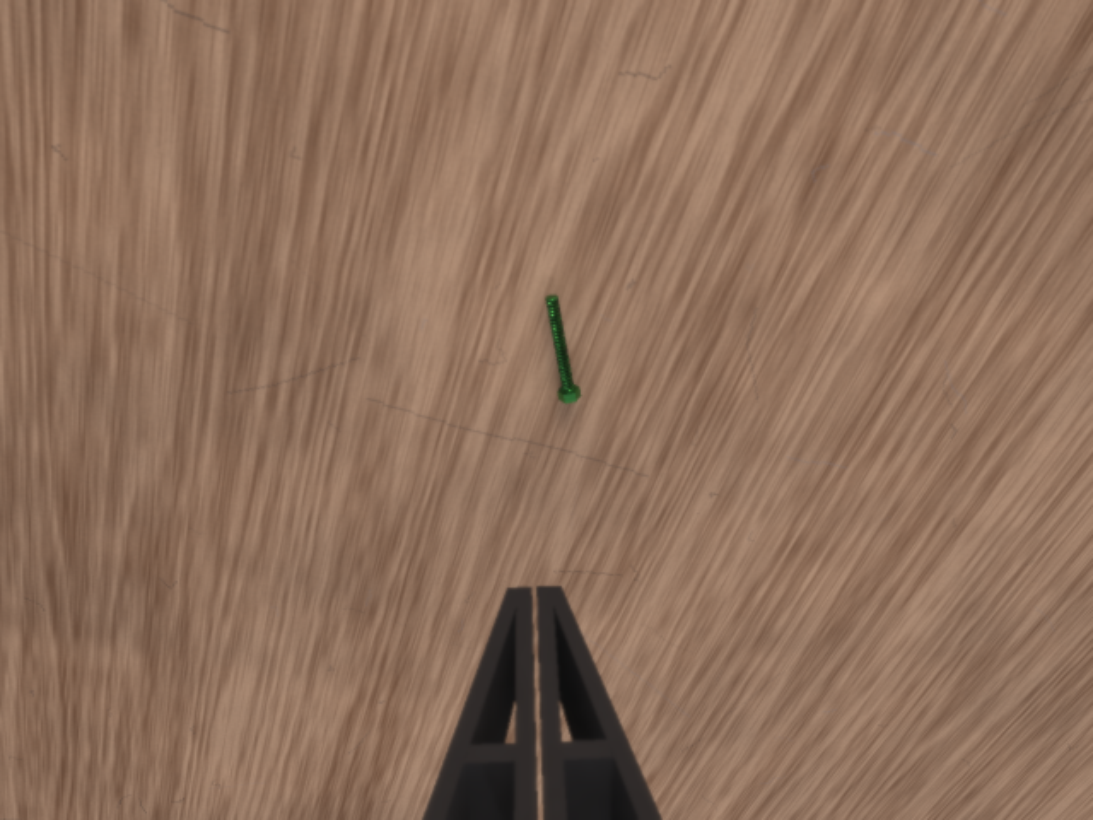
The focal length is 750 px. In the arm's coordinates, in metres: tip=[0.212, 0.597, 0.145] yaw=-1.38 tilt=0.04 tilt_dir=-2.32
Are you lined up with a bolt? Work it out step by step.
Bolt: at (561, 351)
Going straight down, the gripper lands at: (521, 399)
Error right in the image ≈ 0.010 m
Error up in the image ≈ 0.013 m
Image right, in the arm's axes = (cos(yaw), sin(yaw)) = (cos(-1.38), sin(-1.38)) = (0.190, -0.982)
Image up, in the arm's axes = (-sin(yaw), cos(yaw)) = (0.982, 0.190)
Move = error right × image right + error up × image up = 0.010 × (0.190, -0.982) + 0.013 × (0.982, 0.190) = (0.015, -0.007) m
Goal = tip + move = (0.212, 0.597) + (0.015, -0.007) = (0.227, 0.590) m
Length of the move = √(0.015² + (-0.007)²) = 0.017 m
Lined up (within 0.02 m)? 0.017 < 0.02, so yes
